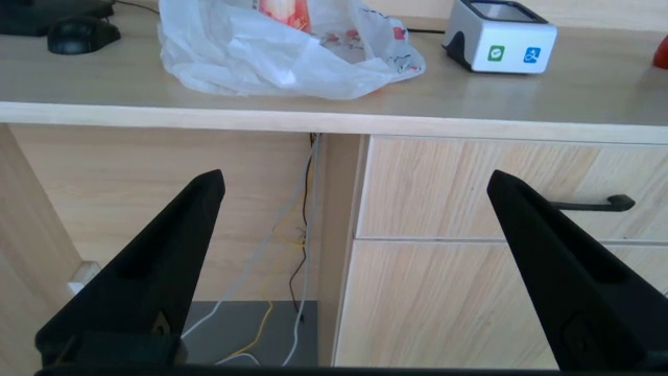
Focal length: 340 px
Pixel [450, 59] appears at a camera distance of 18.1 inches.
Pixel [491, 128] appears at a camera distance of 13.3 inches.
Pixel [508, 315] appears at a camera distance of 22.5 inches.
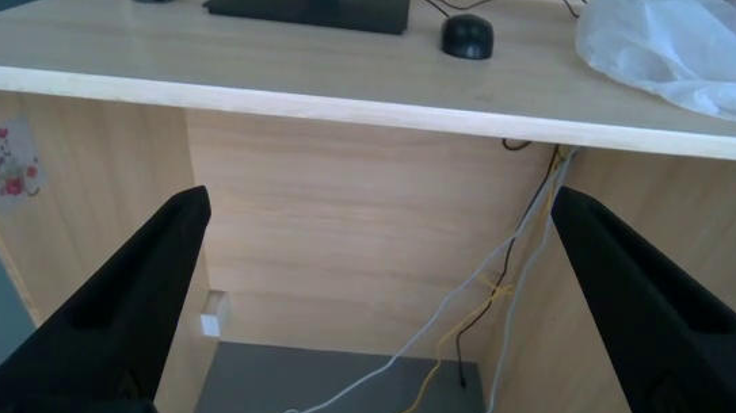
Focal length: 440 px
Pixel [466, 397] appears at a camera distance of 45.2 inches.
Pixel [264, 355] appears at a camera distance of 46.7 inches.
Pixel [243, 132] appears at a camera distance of 32.1 inches.
